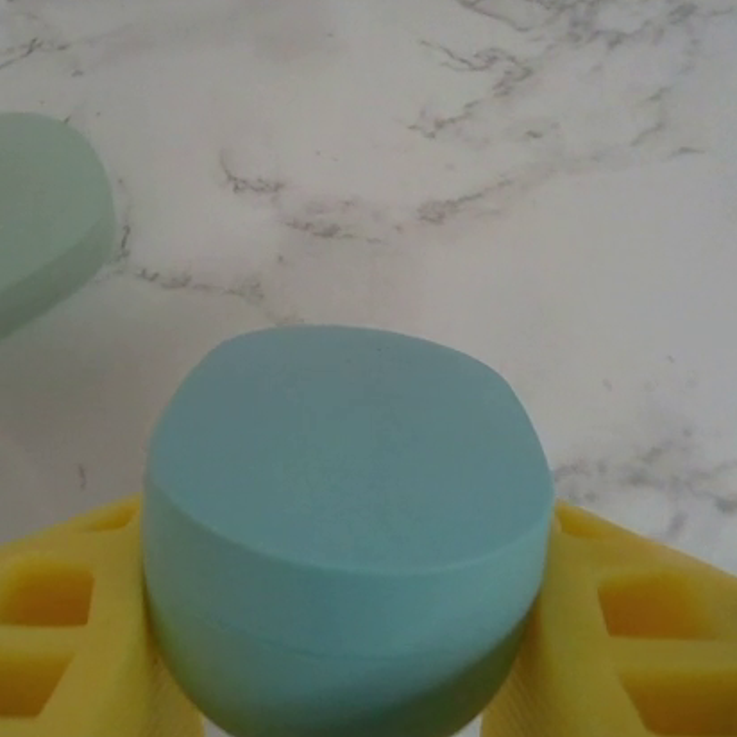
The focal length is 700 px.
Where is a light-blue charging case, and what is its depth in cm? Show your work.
Position in the image: (349, 491)
Endpoints: (144, 538), (546, 538)
Apparent span = 546 - 144 = 402 px
Real span ≈ 3.7 cm
Distance = focal length × real span / apparent span = 700 × 3.7 / 402 = 6.4 cm
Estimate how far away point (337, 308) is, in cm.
17.4
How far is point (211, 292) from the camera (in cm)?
17.1
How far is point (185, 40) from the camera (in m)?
0.20
